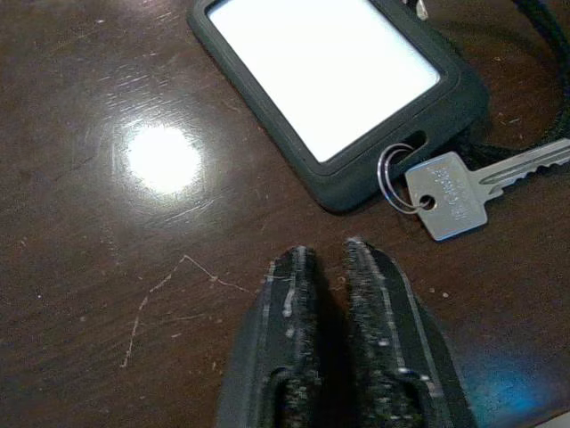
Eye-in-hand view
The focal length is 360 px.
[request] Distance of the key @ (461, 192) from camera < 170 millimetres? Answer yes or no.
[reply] Yes
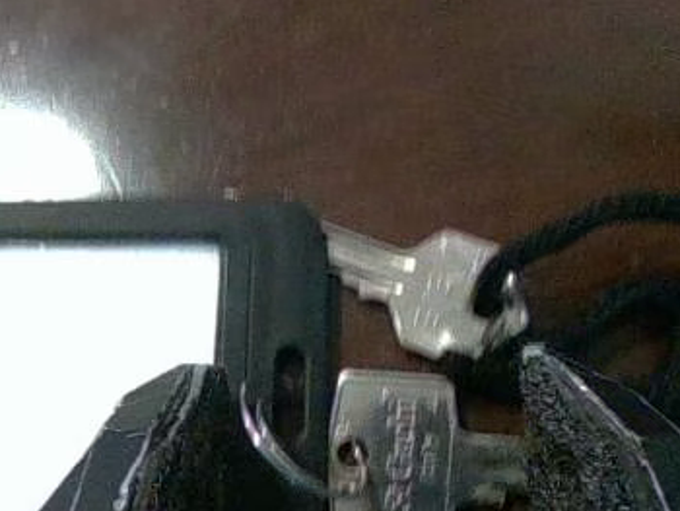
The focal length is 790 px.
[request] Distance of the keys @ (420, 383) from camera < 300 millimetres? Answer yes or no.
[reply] Yes
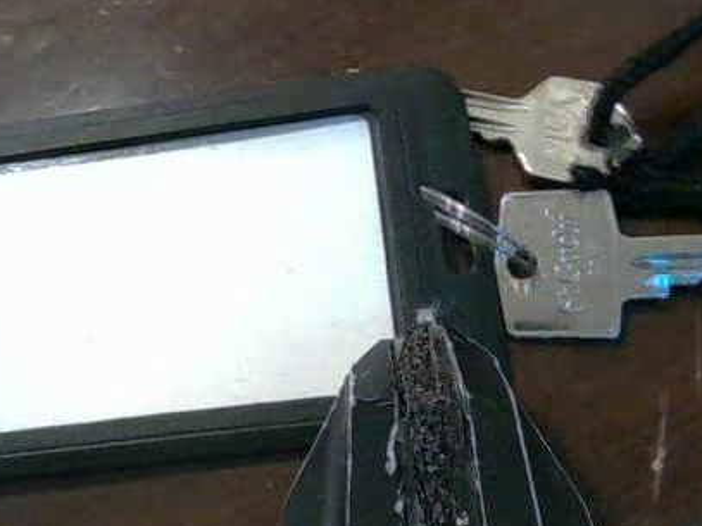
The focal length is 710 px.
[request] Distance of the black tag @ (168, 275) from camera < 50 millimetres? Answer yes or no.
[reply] No
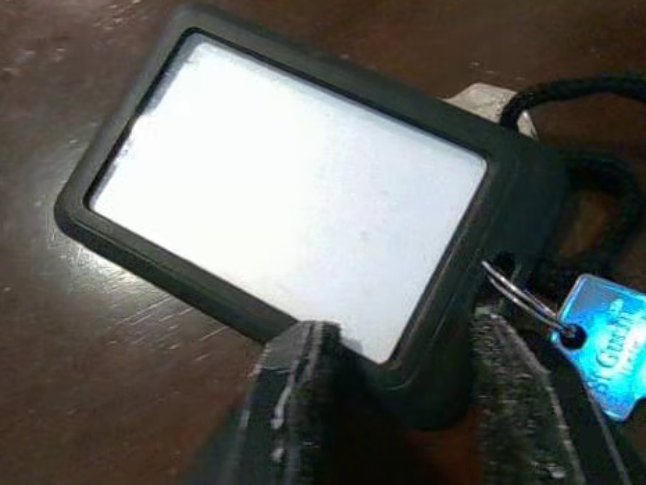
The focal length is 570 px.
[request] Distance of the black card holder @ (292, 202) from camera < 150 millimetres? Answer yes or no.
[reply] Yes
